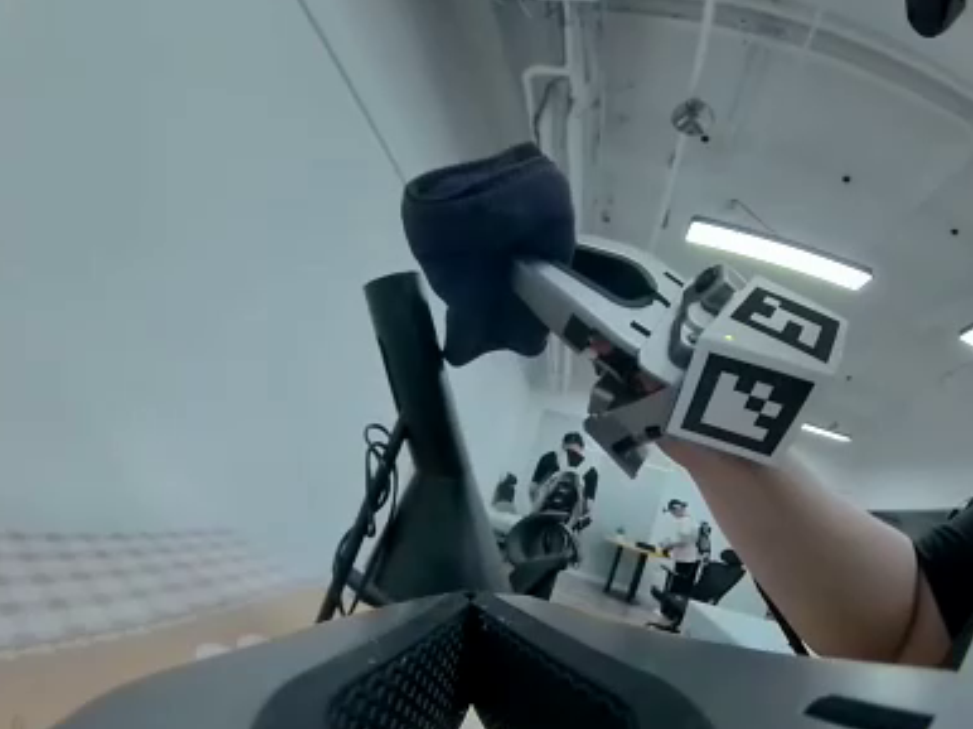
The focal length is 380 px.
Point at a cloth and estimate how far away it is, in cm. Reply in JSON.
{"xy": [487, 245], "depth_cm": 21.2}
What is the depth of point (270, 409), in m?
1.117
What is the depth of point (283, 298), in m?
1.057
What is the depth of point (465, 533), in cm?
27.4
